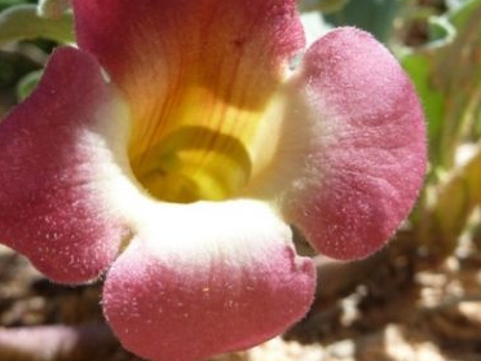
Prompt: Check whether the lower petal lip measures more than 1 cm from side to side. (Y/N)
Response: Y

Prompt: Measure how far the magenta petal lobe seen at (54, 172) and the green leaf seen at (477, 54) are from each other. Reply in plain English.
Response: In the real scene, the magenta petal lobe seen at (54, 172) and the green leaf seen at (477, 54) are separated by 8.6 cm, point to point.

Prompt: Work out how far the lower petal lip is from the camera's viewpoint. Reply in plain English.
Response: The lower petal lip sits 15.2 cm from the camera.

